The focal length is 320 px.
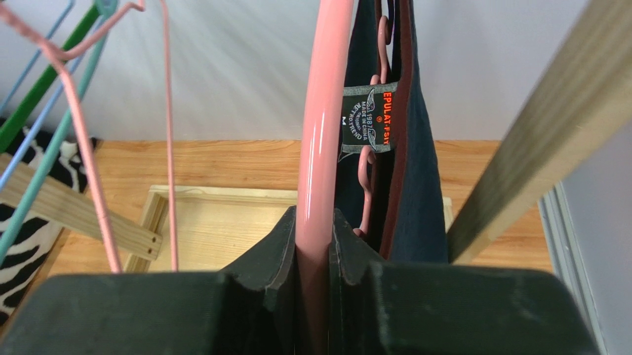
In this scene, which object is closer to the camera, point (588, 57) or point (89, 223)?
point (588, 57)

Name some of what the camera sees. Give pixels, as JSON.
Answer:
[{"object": "thick pink hanger", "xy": [322, 125]}]

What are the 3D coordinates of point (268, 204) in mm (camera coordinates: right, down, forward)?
(-85, 54, 621)

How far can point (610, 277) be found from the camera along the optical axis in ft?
1.541

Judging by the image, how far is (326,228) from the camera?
100 millimetres

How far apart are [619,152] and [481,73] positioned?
0.227 meters

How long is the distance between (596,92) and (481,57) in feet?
1.220

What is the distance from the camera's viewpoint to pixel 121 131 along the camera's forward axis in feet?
2.435

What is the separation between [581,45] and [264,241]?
0.523 ft

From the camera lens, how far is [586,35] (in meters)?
0.136

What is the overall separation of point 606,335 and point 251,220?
1.945 ft

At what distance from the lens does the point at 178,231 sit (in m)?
0.630

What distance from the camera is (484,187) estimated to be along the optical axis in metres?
0.260

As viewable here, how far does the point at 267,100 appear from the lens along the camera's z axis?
0.588 metres

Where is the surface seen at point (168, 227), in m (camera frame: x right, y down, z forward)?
(-0.290, 0.102, 0.639)

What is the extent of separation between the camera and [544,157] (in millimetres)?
164

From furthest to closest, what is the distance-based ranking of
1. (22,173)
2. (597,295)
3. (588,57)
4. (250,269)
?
(597,295) > (22,173) > (588,57) > (250,269)
